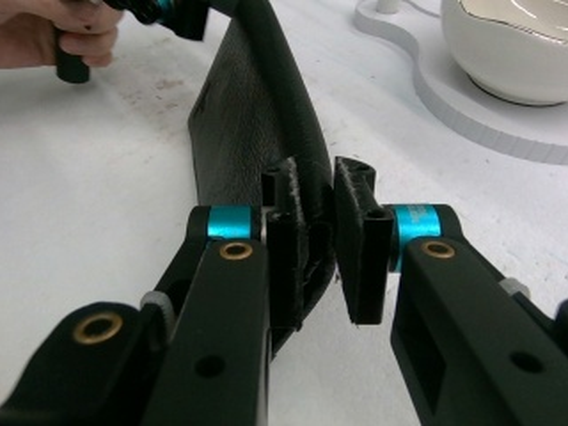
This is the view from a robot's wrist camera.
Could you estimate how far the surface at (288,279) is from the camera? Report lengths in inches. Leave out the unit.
3.4
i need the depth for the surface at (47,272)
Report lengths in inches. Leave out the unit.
7.9
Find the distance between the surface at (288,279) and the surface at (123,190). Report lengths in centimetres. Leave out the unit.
18.2
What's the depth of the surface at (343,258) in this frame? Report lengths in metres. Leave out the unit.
0.097
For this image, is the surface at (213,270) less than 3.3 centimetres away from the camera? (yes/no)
no
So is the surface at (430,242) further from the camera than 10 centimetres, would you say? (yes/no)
no
